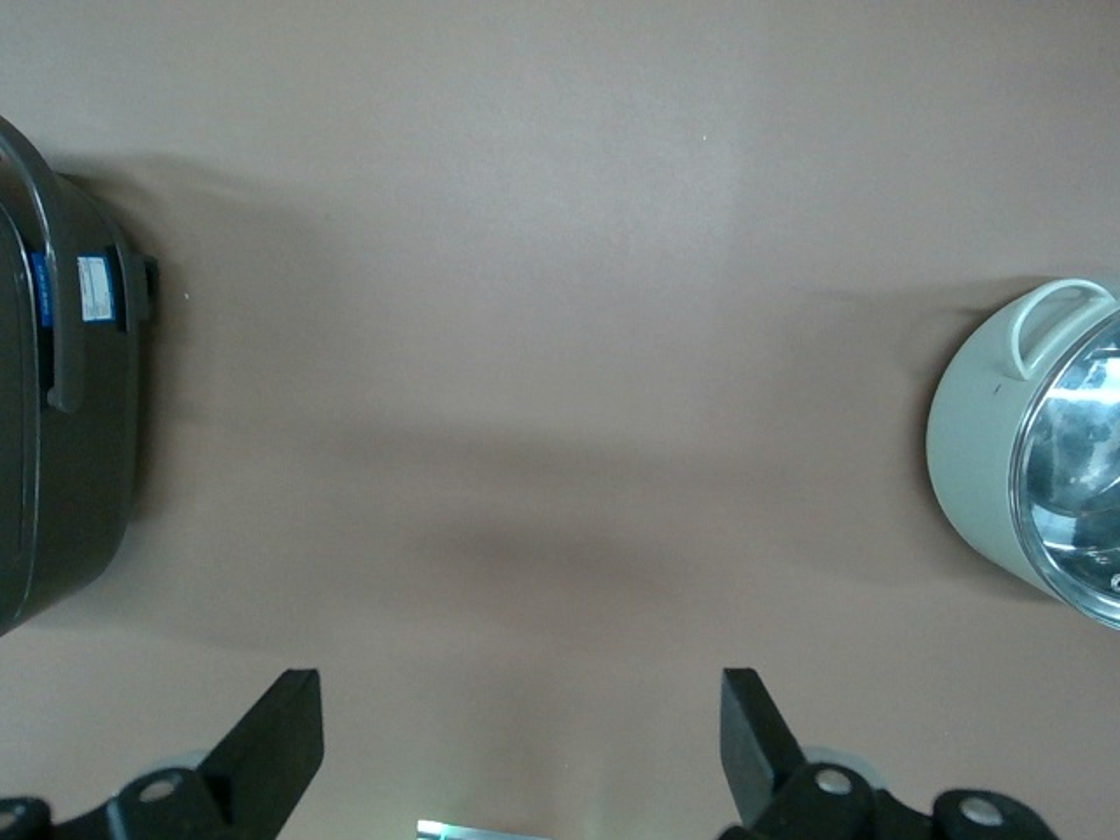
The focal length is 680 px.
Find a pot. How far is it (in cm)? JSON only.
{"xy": [979, 440], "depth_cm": 48.4}
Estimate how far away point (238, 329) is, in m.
0.565
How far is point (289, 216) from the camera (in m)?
0.547
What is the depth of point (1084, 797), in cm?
62.7
